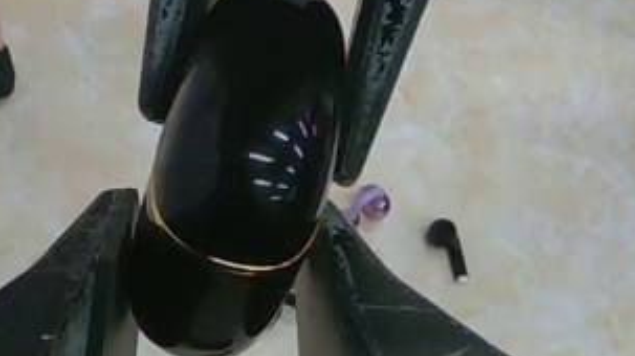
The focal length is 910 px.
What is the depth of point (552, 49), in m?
0.541
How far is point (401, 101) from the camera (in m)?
0.501
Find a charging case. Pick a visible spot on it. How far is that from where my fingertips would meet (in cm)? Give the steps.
Where the fingertips would meet: pixel (213, 222), depth ≈ 14.9 cm
Charging case: pixel (239, 151), depth ≈ 11.0 cm
Forward = object depth − fingertip depth = 11.0 − 14.9 = -3.9 cm
Right of the fingertips ≈ 0.3 cm
Down from the fingertips ≈ -1.4 cm
Straight-line distance = √(forward² + right² + down²) = √((-3.9)² + 0.3² + (-1.4)²) = 4.2 cm
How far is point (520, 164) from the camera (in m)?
0.486
